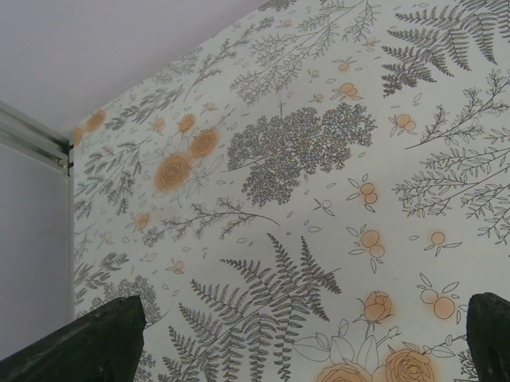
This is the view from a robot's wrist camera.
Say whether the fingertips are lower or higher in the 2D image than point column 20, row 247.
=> Lower.
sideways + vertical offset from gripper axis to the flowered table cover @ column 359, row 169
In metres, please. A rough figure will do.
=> 0.04 m right, then 0.02 m down.
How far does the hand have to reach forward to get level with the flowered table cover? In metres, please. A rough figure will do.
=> 0.17 m.
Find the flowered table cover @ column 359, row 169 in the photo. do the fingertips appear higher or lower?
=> Lower.
